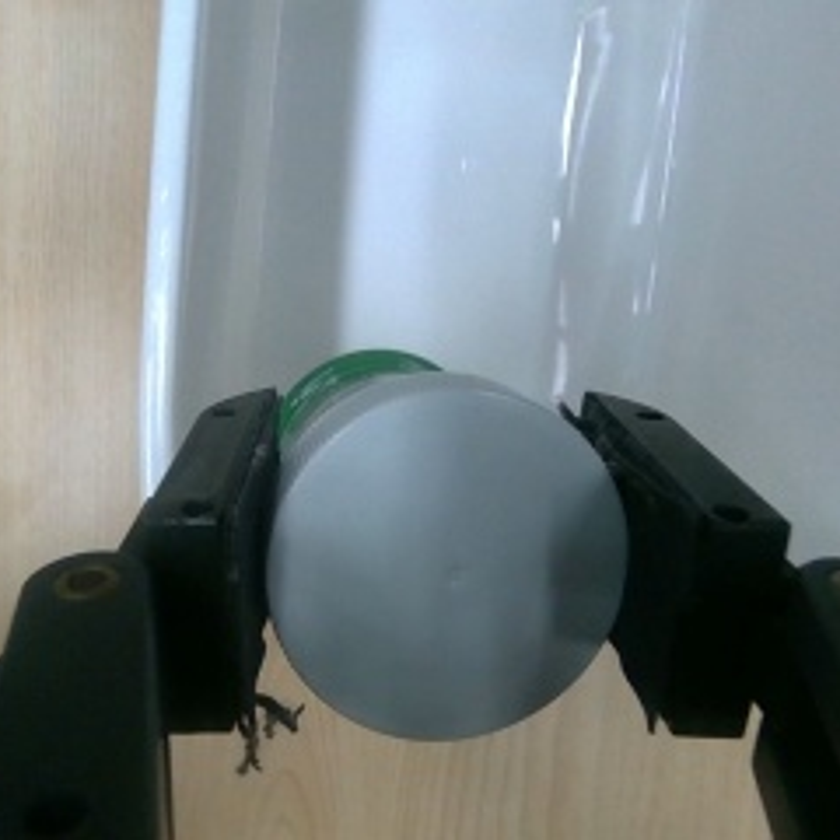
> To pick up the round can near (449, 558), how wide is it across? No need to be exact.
0.04 m
